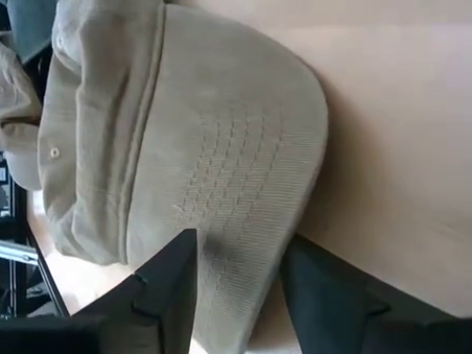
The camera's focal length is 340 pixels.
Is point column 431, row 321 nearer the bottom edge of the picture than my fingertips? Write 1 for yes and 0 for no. 1
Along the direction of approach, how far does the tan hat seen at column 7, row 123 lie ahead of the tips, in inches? 10.6 in
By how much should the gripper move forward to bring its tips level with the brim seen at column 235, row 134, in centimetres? 2.1 cm
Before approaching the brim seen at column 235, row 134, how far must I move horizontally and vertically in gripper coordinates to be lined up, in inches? 0.1 in to the left; 1.2 in up
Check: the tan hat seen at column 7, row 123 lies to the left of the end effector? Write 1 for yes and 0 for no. 1
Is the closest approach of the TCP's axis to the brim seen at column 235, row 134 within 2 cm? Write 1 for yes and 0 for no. 0
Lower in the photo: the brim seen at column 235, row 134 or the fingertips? the fingertips
